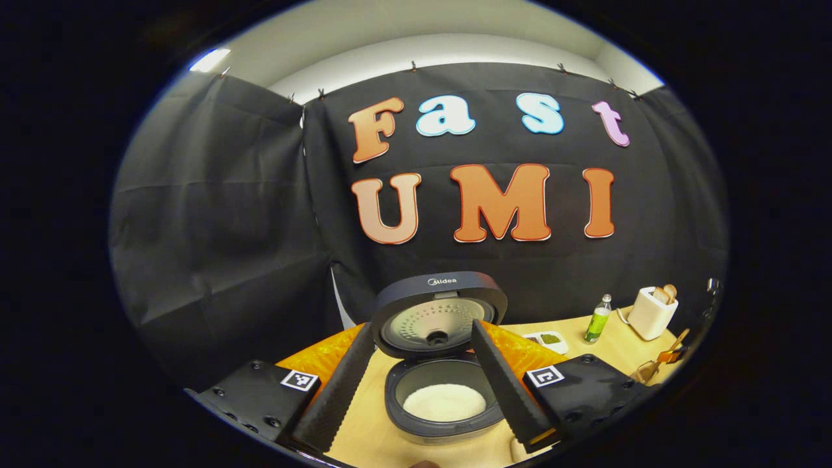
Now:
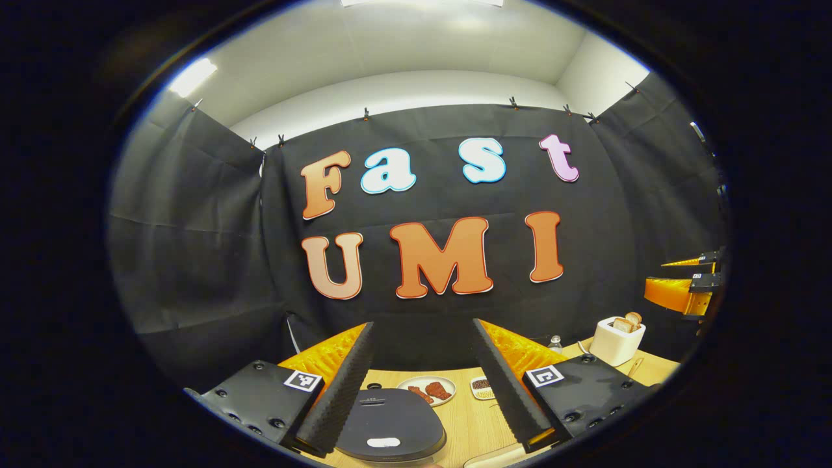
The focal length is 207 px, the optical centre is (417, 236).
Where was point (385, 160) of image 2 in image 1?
[440, 106]
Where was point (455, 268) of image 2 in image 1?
[515, 213]
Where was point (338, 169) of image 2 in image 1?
[391, 114]
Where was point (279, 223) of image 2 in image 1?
[324, 170]
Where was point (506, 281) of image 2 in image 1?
[563, 231]
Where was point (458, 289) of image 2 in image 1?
[517, 235]
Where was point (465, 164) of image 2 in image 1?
[524, 114]
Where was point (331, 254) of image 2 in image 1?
[385, 196]
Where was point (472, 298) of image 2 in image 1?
[530, 246]
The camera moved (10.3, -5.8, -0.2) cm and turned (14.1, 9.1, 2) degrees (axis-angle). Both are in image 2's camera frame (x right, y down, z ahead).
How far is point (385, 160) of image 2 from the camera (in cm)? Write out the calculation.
In image 1: (440, 106)
Lens distortion: too large to triangulate
Depth ≈ 88.8 cm
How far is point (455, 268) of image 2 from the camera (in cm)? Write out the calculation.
In image 1: (515, 213)
Lens distortion: too large to triangulate
Depth ≈ 74.2 cm
